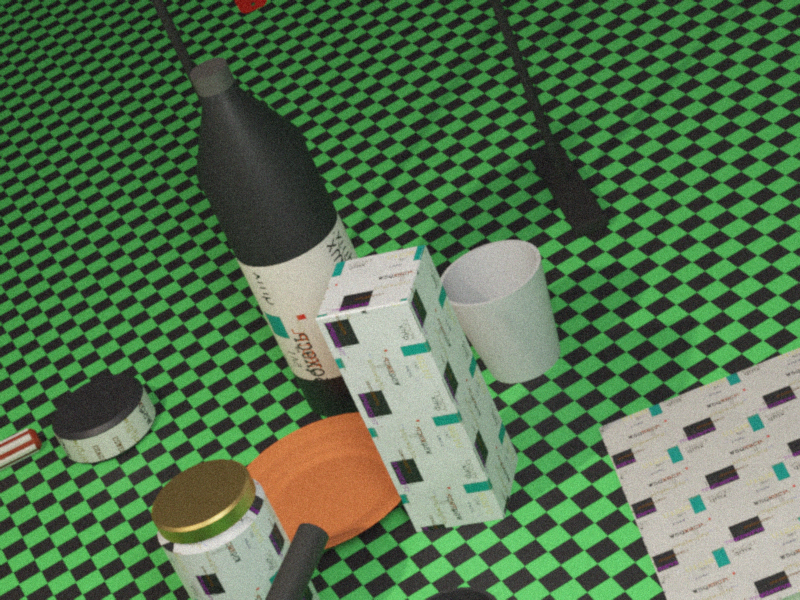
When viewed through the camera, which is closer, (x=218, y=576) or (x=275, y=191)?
(x=218, y=576)

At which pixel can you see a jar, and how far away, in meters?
(221, 532), 1.497 meters

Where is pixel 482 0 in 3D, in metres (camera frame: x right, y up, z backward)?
(0.087, 0.317, -2.329)

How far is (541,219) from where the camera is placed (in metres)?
1.928

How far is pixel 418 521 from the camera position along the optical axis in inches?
64.02

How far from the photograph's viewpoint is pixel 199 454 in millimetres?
1824

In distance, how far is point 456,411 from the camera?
1555 mm

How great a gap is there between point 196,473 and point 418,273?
0.209 meters

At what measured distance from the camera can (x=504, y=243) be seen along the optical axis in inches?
68.78

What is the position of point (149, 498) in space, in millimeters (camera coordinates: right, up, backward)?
(-204, -162, -1799)

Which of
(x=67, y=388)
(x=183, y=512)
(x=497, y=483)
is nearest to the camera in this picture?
(x=183, y=512)

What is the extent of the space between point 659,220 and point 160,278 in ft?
1.662

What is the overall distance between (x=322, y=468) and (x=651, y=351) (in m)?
0.274

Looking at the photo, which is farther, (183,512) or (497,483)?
(497,483)

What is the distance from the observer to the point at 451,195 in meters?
2.020

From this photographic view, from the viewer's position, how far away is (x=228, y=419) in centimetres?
185.1

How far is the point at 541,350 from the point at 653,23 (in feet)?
1.769

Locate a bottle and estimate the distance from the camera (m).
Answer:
(274,224), 1.691 m

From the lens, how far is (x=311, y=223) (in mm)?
1704
